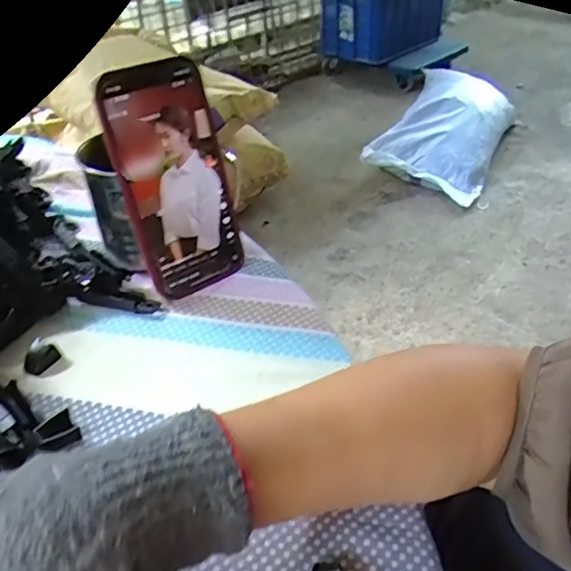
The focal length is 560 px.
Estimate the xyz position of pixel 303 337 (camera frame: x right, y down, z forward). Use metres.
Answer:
(0.012, 0.035, 0.382)

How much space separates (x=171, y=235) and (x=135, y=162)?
0.188 ft

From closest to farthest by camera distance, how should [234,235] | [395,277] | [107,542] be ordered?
[107,542] < [234,235] < [395,277]

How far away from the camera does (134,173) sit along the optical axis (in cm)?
37.7

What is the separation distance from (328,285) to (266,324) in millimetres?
1367

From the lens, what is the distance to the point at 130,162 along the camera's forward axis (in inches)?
14.76

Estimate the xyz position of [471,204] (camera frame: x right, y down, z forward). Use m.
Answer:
(0.694, -0.304, 2.088)

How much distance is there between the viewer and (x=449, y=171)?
216.6cm

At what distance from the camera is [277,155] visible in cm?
194.0

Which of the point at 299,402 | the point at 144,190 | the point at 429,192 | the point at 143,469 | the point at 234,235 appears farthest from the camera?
the point at 429,192

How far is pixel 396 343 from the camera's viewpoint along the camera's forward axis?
1543mm

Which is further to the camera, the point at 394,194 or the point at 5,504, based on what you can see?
the point at 394,194

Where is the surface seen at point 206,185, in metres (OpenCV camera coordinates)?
(-0.058, -0.074, 0.412)

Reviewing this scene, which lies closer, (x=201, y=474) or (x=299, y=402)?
(x=201, y=474)

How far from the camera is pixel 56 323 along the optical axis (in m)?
0.40

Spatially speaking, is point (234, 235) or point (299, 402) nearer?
point (299, 402)

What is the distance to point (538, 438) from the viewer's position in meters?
0.26

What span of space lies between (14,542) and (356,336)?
1377mm

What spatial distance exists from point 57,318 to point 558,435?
33.1 cm

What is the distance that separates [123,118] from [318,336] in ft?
0.64

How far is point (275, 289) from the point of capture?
427mm

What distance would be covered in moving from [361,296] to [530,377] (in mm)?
1409

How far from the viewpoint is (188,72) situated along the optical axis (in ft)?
1.27
